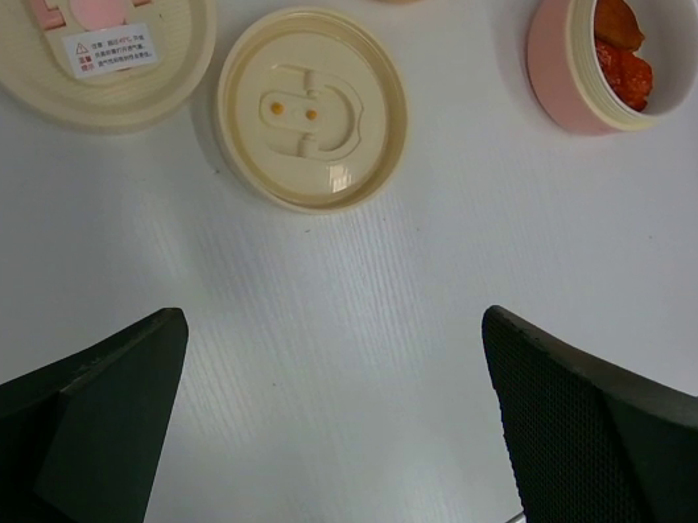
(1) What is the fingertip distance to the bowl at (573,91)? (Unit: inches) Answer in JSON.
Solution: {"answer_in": 11.0}
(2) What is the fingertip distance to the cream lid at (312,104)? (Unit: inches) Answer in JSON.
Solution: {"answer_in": 7.3}
